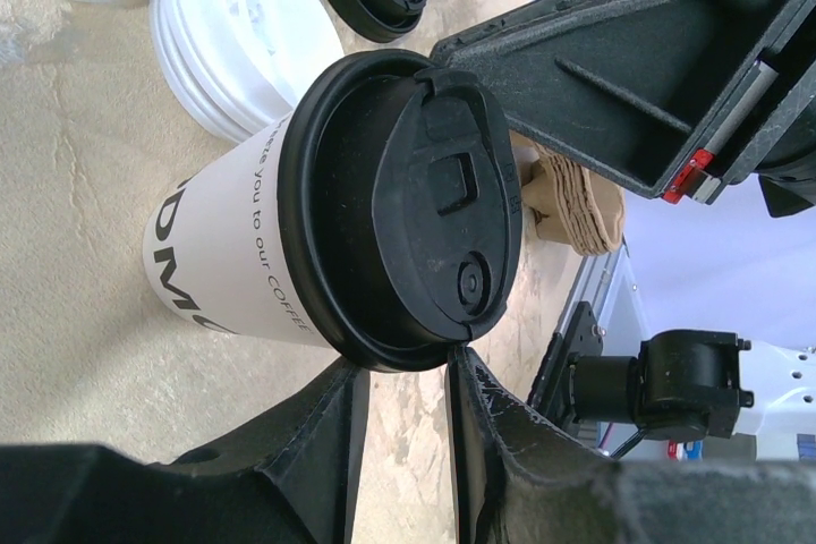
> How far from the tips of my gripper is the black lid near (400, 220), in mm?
50 mm
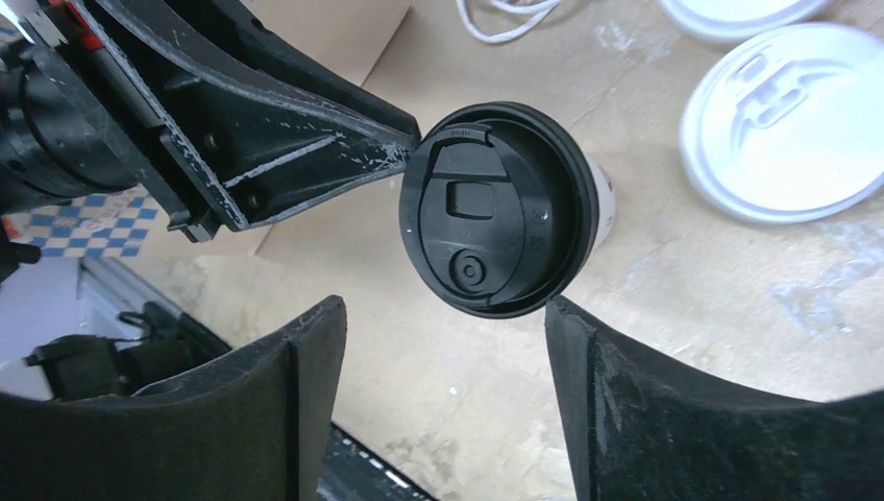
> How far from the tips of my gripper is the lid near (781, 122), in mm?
178 mm
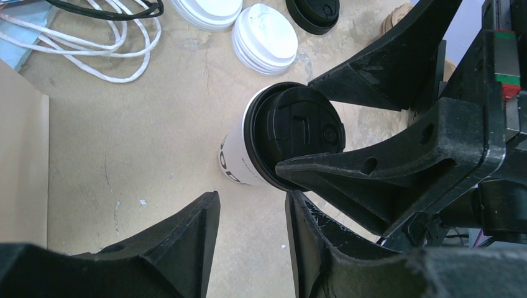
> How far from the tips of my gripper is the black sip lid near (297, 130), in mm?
65 mm
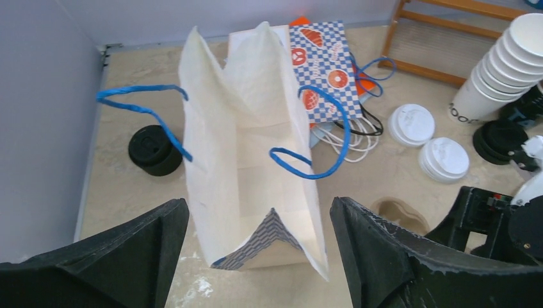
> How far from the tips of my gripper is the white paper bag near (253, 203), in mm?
364 mm
